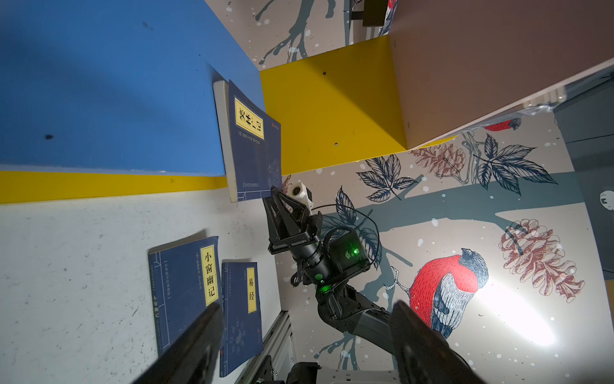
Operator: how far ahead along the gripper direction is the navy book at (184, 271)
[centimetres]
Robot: 18.5
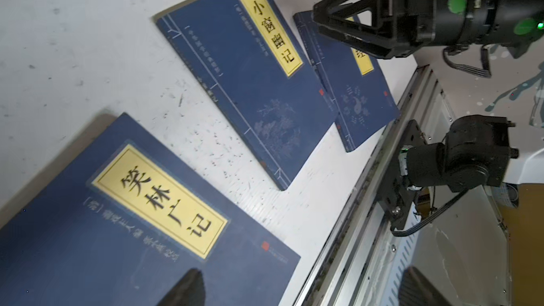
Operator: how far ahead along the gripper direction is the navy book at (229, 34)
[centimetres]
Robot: 21.3
